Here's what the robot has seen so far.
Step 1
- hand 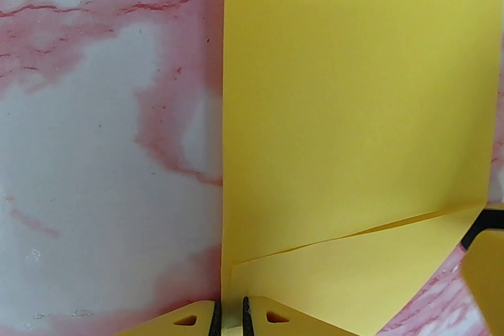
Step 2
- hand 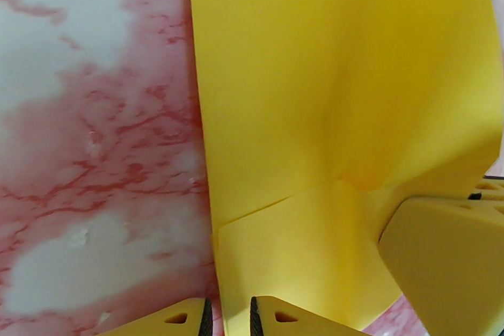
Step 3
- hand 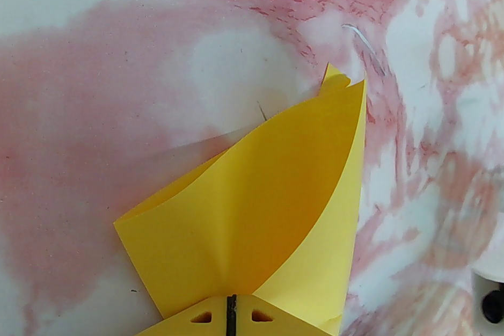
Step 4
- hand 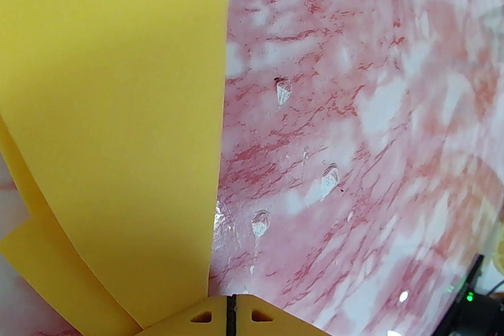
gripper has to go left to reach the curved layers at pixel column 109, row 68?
Yep.

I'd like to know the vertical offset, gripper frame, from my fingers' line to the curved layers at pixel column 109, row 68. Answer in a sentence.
Relative to where the jaws point in the wrist view, the curved layers at pixel column 109, row 68 are 6.4 cm up.

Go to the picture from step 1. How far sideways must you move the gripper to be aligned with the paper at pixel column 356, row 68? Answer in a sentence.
The arm's lateral step to align the jaws with the paper at pixel column 356, row 68 is 3.7 cm right.

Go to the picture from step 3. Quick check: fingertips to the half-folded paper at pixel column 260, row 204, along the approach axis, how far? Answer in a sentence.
Along the gripper's pointing direction, the half-folded paper at pixel column 260, row 204 lies ahead of the fingertips by 0.7 cm.

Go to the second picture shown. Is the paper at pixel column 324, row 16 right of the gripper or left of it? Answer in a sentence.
To reach the paper at pixel column 324, row 16, the hand has to go right.

